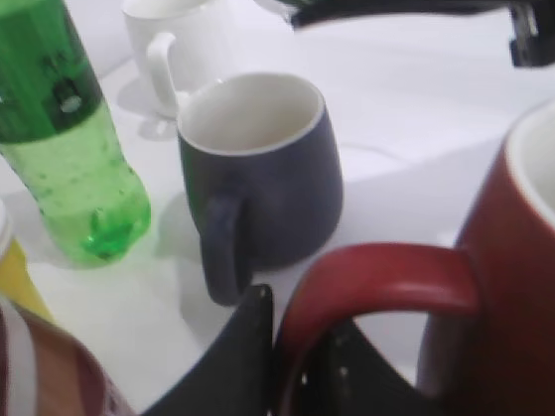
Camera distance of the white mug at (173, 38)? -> 13.4 inches.
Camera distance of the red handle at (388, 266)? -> 3.2 inches.
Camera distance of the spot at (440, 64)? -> 16.3 inches.
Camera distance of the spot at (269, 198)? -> 9.1 inches.
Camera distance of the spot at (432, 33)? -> 17.9 inches.
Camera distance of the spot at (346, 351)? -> 3.4 inches.
